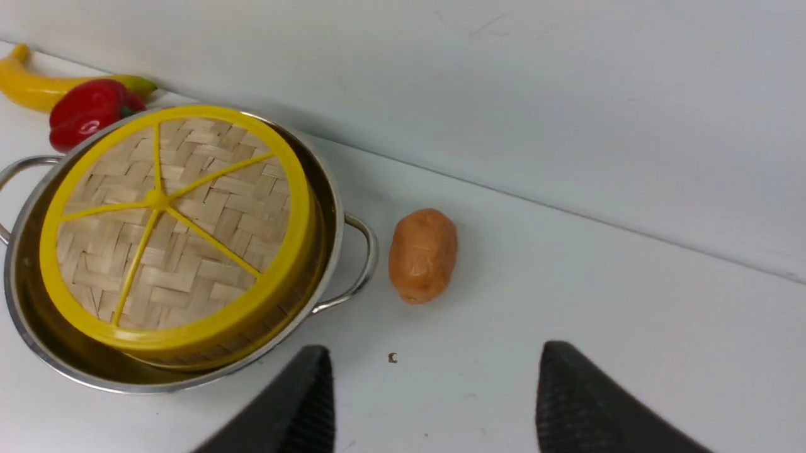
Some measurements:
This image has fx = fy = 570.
- If this photo were cropped to just its right half, would most of the lid survive the crop?
= no
- If someone looks at this photo as it is, which side, right or left, should they search for the lid?
= left
- If the pot @ (96,365) swapped spots with whatever lies at the centre of the frame, would the centre item head left or right?
= left
